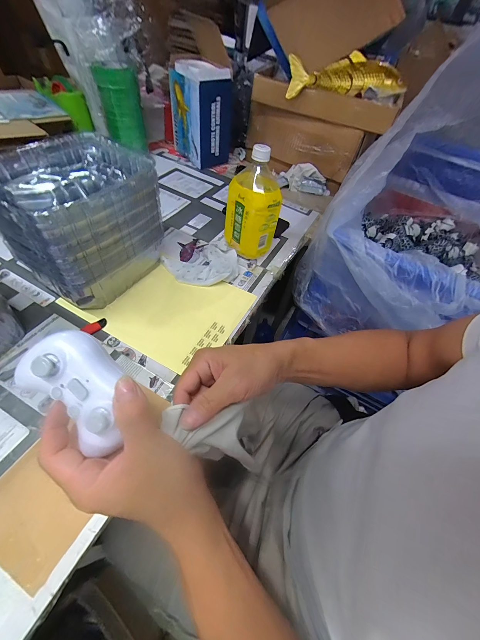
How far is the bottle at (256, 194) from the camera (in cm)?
51.8
